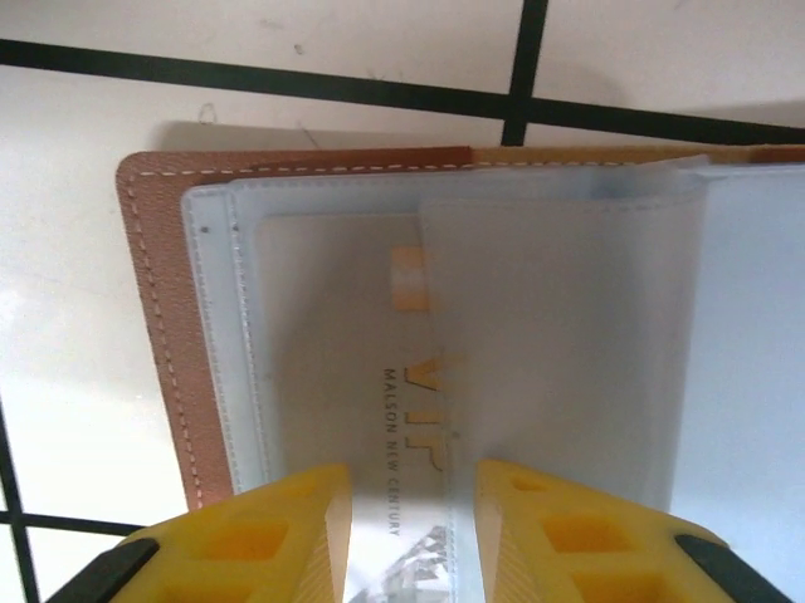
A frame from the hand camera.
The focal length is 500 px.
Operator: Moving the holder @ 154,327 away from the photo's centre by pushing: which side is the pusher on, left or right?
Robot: Right
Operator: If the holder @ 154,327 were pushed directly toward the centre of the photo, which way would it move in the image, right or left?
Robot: Right
